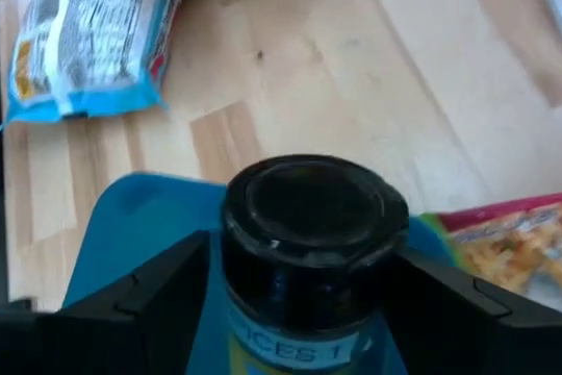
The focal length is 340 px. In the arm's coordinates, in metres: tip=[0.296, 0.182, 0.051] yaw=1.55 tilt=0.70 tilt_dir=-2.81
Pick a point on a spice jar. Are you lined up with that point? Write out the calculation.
Spice jar: pixel (313, 245)
Spot straight below the gripper: (292, 246)
Gap right in the image ≈ 0.011 m
Gap up in the image ≈ -0.004 m
Image right, in the arm's axes = (cos(yaw), sin(yaw)) = (cos(1.55), sin(1.55)) = (0.021, 1.000)
Image up, in the arm's axes = (-sin(yaw), cos(yaw)) = (-1.000, 0.021)
Move = gap right · image right + gap up · image up = 0.011 · (0.021, 1.000) + (-0.004) · (-1.000, 0.021) = (0.004, 0.011) m
Target = tip + move = (0.296, 0.182) + (0.004, 0.011) = (0.300, 0.193) m
Distance to move = √(0.004² + 0.011²) = 0.012 m
Lined up (within 0.02 m)? 0.012 < 0.02, so yes
